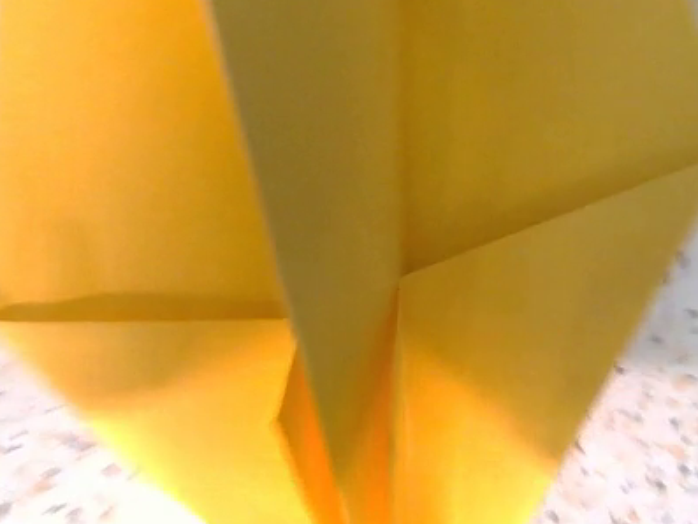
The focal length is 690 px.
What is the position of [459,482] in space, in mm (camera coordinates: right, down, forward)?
(20, 39, 120)

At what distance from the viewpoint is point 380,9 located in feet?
0.345

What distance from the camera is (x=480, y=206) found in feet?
0.382

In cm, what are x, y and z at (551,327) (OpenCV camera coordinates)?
(3.2, 1.1, 11.2)

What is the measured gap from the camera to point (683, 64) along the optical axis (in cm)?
10.7

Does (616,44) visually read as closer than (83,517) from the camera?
Yes

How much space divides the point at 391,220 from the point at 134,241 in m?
0.051

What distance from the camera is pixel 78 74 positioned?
0.127 metres

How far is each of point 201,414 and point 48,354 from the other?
0.035 meters

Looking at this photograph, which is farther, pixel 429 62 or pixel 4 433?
pixel 4 433

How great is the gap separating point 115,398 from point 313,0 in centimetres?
8.3

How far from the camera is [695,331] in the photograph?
12.5cm

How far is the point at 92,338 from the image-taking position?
0.435 ft

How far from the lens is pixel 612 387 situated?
128 mm

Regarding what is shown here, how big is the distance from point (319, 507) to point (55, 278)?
68 mm

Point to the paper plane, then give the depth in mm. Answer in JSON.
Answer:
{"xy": [357, 160], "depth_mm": 103}

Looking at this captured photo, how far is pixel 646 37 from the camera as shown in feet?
0.350
